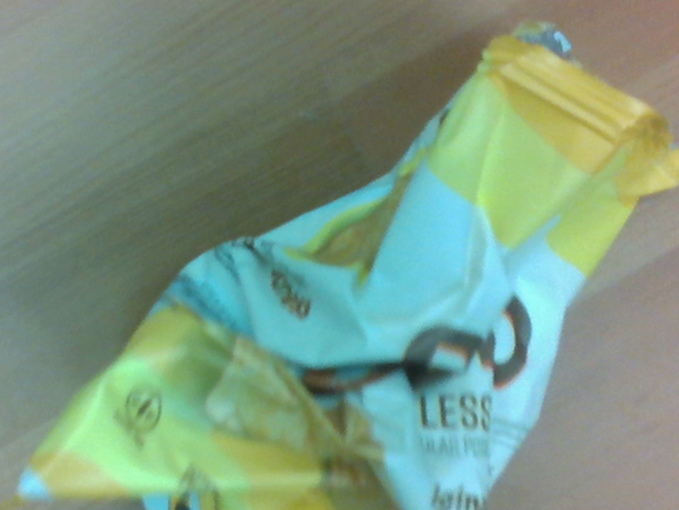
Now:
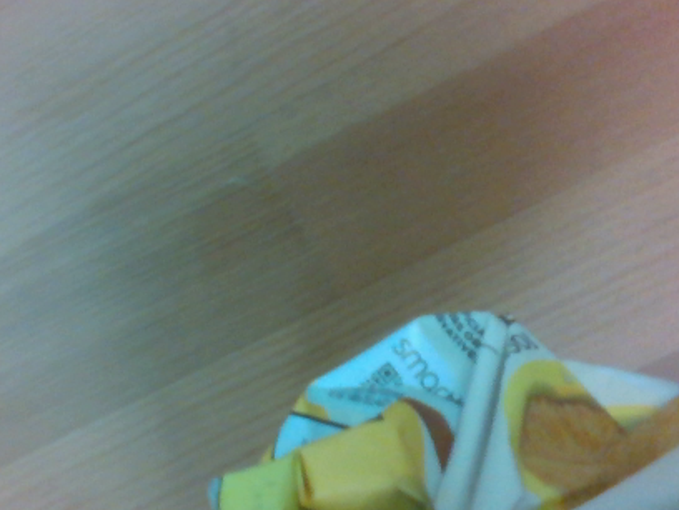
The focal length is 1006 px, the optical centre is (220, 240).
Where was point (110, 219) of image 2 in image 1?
[198, 151]
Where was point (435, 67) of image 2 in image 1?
[472, 12]
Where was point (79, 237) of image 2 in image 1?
[170, 168]
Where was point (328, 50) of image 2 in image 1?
[384, 0]
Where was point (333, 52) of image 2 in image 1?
[388, 1]
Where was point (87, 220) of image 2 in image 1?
[177, 153]
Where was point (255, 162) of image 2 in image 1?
[323, 97]
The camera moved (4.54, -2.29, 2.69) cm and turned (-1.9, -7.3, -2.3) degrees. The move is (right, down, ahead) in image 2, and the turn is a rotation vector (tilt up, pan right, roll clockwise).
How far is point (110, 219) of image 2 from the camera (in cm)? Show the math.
In image 1: (198, 151)
Lens distortion: small
Without the rotation = (198, 151) rotated by (1.9, 7.3, 2.3) degrees = (331, 118)
Parallax in x = 331 − 110 = 221 px
Pixels from centre = 331 − 220 = 111 px
Depth = (focal length × move right − pixels from centre × move ahead) ÷ parallax = (1006 × 4.54 − 111 × 2.69) ÷ 221 = (4567.24 − 298.59) ÷ 221 = 4268.65 ÷ 221 = 19.3 cm
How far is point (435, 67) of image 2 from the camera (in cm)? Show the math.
In image 1: (472, 12)
Lens distortion: small
Without the rotation = (472, 12) rotated by (1.9, 7.3, 2.3) degrees = (626, -20)
Parallax in x = 626 − 435 = 191 px
Pixels from centre = 626 − 220 = 406 px
Depth = (focal length × move right − pixels from centre × move ahead) ÷ parallax = (1006 × 4.54 − 406 × 2.69) ÷ 191 = (4567.24 − 1092.14) ÷ 191 = 3475.1 ÷ 191 = 18.2 cm
